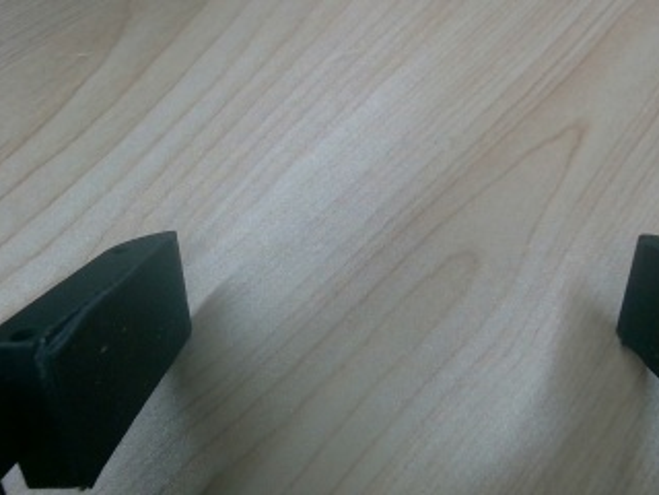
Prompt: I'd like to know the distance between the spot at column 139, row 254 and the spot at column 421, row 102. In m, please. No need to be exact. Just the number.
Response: 0.09

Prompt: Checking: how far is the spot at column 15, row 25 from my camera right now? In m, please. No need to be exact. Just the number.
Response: 0.15

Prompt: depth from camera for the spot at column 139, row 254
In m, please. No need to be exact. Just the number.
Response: 0.08

